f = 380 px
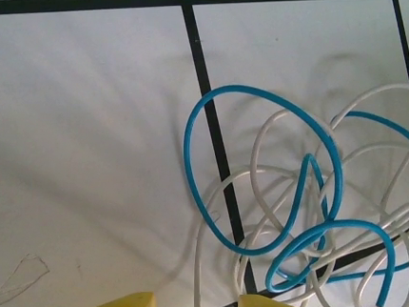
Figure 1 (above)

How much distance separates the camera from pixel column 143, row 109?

11.3 cm

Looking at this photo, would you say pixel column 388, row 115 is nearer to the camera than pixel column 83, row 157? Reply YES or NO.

NO

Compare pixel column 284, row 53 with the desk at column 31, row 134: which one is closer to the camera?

The desk at column 31, row 134

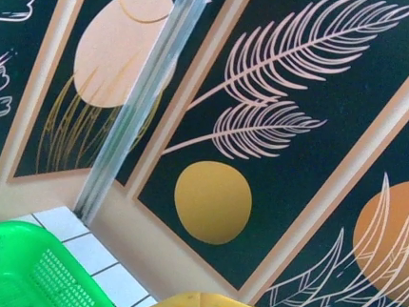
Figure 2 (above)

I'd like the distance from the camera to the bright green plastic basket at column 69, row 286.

60.2 cm

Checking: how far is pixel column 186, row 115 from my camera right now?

79.7 cm

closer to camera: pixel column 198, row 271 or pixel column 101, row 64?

Pixel column 101, row 64

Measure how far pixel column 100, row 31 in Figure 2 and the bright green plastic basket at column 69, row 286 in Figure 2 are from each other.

43.1 cm

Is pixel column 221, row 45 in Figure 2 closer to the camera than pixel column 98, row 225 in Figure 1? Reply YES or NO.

NO

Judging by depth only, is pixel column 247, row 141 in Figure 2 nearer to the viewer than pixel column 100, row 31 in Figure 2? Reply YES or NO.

NO

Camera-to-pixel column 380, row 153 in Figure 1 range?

15.4 cm

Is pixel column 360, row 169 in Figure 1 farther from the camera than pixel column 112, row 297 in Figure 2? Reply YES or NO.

NO

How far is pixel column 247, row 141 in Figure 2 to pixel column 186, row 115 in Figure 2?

14.8 cm

